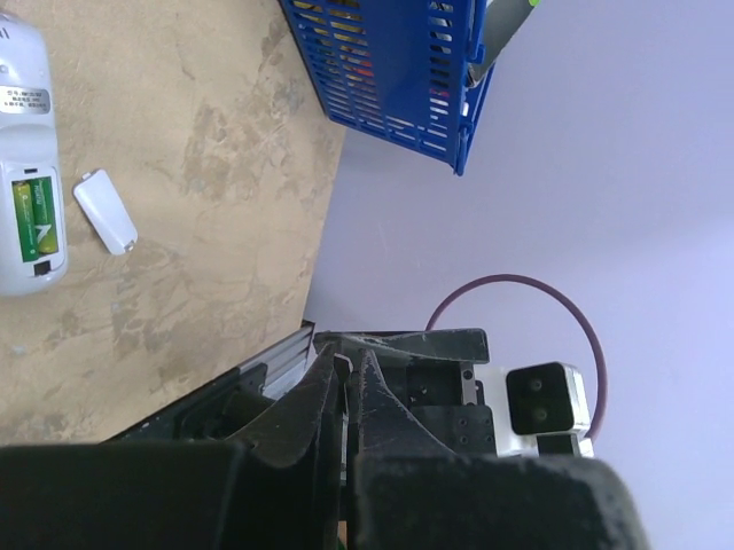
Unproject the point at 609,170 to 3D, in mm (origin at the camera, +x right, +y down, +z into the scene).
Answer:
(361, -167, 681)

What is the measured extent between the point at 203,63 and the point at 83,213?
0.16m

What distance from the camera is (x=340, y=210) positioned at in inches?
31.08

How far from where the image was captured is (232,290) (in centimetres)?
51.7

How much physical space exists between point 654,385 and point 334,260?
1.841 feet

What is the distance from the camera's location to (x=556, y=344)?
0.72 m

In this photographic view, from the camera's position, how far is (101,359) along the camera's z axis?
13.61 inches

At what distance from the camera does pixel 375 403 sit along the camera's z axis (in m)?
0.09

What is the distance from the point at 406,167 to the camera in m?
0.75

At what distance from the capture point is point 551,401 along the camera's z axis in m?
0.27

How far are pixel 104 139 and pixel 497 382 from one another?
302mm

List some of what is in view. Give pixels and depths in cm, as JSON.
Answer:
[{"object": "white remote control", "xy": [29, 173], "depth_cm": 23.1}]

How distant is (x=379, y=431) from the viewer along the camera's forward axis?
0.255 ft

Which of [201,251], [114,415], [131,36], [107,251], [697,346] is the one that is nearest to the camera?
[131,36]

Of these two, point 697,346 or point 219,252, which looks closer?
point 219,252

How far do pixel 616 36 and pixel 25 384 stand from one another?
822 millimetres

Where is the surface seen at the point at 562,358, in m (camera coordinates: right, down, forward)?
(0.306, 0.129, 0.724)
